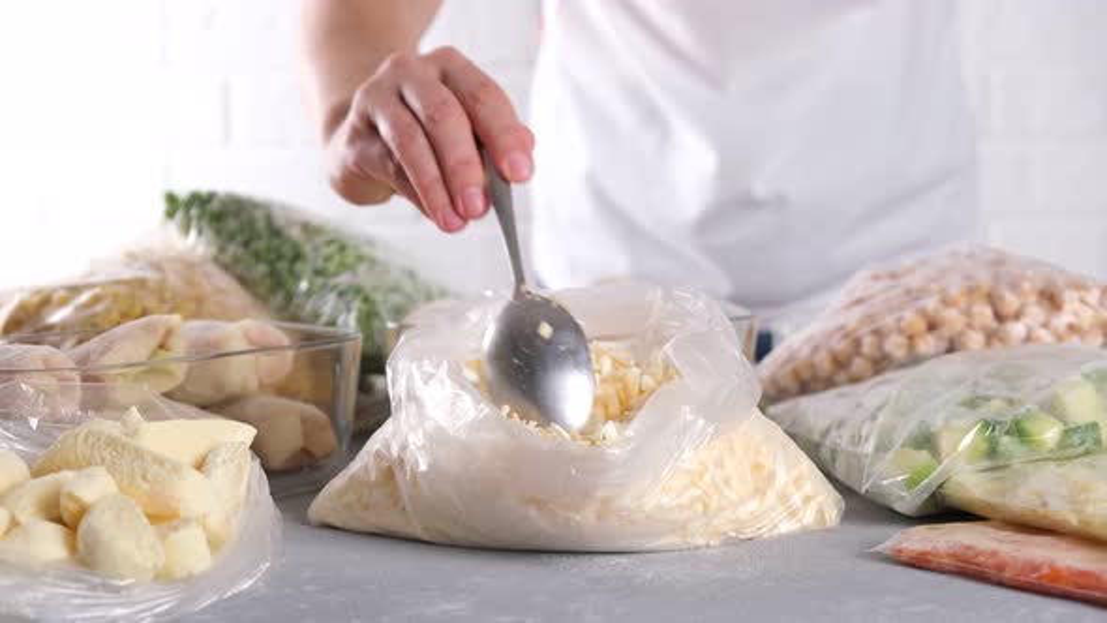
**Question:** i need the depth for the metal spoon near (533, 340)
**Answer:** around 93.6 cm

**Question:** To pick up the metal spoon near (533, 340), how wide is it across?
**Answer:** around 4.2 cm

